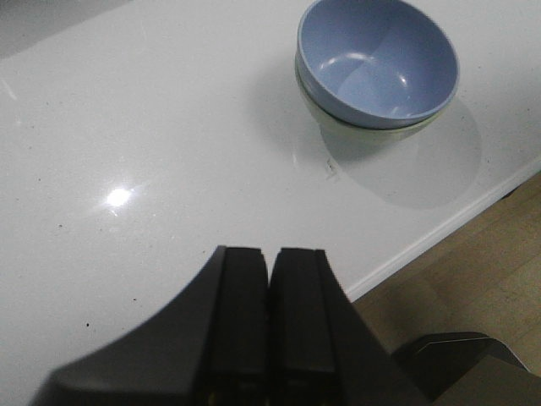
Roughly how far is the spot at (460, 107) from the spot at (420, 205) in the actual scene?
My estimate is 0.112 meters.
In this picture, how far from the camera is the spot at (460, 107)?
The camera is 0.390 meters from the spot at (460, 107).
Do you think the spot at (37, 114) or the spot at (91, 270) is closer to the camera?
the spot at (91, 270)
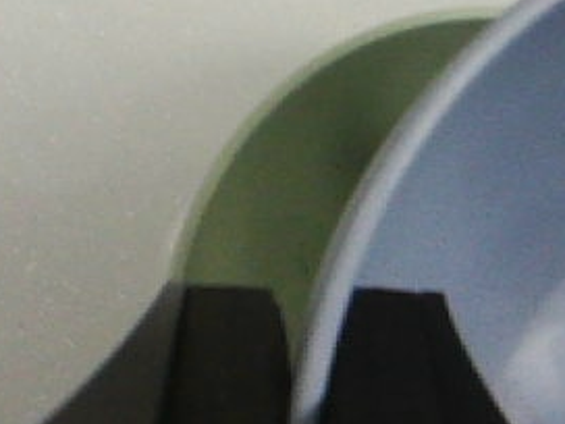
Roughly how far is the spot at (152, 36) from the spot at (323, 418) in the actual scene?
My estimate is 0.167 meters.
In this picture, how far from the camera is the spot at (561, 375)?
The camera is 0.168 meters from the spot at (561, 375).
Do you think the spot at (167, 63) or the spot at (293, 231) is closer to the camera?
the spot at (293, 231)
